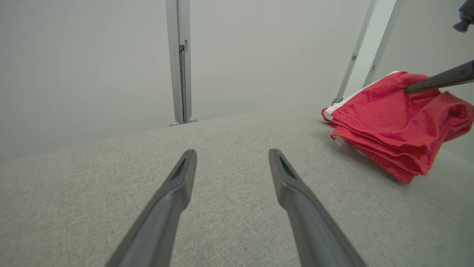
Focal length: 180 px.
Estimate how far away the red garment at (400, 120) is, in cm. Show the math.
True size ≈ 13.0 cm
Edges: (374, 162), (419, 92)
Apparent size = √((419 - 374)² + (162 - 92)²) = 83 px
Distance = focal length × true size / apparent size = 180 × 13.0 / 83 = 28.2 cm
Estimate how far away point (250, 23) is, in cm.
64.7
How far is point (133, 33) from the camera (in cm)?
47.5
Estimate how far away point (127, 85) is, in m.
0.52
